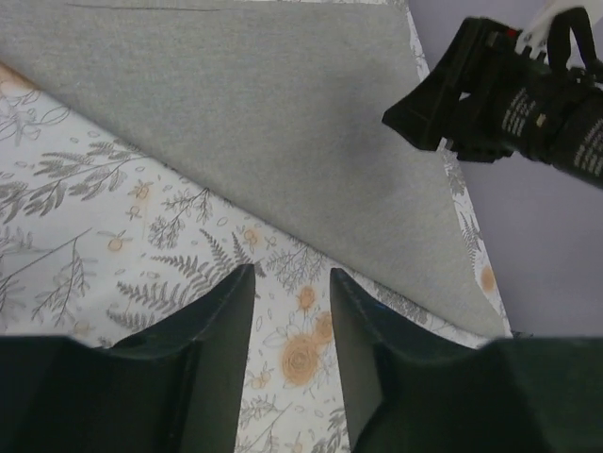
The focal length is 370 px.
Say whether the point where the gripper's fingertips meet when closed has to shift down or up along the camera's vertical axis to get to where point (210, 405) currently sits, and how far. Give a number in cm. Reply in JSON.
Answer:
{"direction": "down", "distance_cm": 1.9}

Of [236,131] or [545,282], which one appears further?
[545,282]

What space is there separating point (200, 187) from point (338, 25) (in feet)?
0.833

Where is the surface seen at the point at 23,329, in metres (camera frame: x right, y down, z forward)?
(-0.162, 0.060, 0.219)

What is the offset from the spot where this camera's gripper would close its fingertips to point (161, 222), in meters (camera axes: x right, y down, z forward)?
(-0.097, -0.024, 0.124)

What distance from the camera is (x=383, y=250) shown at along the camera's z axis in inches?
16.45

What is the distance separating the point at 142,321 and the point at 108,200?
8.7cm

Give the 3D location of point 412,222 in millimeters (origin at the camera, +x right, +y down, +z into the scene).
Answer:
(145, -9, 454)

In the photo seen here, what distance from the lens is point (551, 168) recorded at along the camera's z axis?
48.9cm

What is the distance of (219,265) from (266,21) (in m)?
0.233

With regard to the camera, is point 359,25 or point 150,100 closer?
point 150,100

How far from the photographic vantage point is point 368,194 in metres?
0.410

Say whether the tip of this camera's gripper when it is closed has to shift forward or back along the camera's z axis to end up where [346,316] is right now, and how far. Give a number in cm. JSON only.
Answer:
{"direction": "back", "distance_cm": 4.9}

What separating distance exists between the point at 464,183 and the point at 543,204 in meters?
0.108

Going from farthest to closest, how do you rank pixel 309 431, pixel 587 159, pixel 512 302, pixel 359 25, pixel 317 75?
1. pixel 512 302
2. pixel 359 25
3. pixel 317 75
4. pixel 309 431
5. pixel 587 159

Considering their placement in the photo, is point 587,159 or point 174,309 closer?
point 587,159

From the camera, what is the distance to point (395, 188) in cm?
43.9

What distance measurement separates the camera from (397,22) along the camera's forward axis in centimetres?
47.2

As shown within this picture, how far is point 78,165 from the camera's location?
244mm

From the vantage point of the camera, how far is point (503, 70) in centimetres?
26.1

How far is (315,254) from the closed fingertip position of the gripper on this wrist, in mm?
210

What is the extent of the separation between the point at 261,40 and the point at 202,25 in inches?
2.31

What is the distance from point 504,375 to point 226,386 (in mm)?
77

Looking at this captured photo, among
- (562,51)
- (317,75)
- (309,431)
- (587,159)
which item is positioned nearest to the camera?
(587,159)

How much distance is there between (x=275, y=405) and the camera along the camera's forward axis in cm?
31.8

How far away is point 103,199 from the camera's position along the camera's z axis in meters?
0.251

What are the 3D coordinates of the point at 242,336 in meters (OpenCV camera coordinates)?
(-0.017, 0.034, 0.119)
